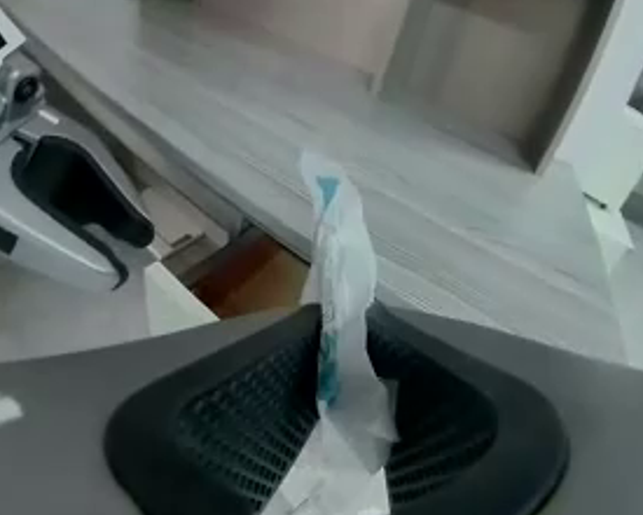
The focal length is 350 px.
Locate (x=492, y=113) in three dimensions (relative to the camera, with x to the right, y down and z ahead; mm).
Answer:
(280, -220, 500)

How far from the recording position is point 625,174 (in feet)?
2.516

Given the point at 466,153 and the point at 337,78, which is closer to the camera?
the point at 466,153

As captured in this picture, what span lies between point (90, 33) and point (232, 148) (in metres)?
0.331

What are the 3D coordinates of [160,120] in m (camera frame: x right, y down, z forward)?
(-0.134, -0.104, 0.262)

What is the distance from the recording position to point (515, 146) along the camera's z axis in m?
0.471

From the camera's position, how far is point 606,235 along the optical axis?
0.770 meters

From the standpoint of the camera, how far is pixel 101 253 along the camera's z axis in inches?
7.34

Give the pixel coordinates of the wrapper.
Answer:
(337, 275)

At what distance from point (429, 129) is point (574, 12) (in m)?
0.296

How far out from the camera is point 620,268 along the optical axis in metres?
1.715

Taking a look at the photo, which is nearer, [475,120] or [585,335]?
[585,335]

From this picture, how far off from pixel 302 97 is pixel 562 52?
397 mm

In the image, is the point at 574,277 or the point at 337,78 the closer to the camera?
the point at 574,277

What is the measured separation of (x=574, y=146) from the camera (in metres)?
0.474

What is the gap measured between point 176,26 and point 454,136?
485 mm

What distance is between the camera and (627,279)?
1647 millimetres

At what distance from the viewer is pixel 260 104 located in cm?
33.9
